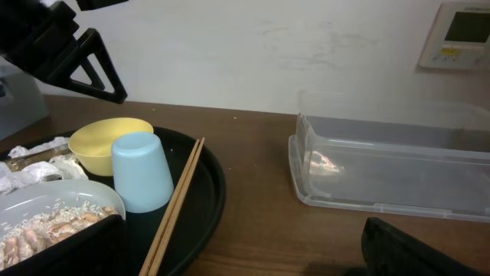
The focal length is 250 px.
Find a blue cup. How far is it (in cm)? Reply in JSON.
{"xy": [143, 184], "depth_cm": 30.2}
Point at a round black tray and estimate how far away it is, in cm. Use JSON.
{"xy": [201, 211], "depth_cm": 32.5}
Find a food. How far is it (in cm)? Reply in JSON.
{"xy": [40, 232], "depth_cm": 27.0}
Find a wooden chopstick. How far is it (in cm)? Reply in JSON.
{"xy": [150, 256], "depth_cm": 25.5}
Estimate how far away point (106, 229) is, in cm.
8.2
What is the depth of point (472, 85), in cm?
54.2
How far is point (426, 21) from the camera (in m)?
0.488
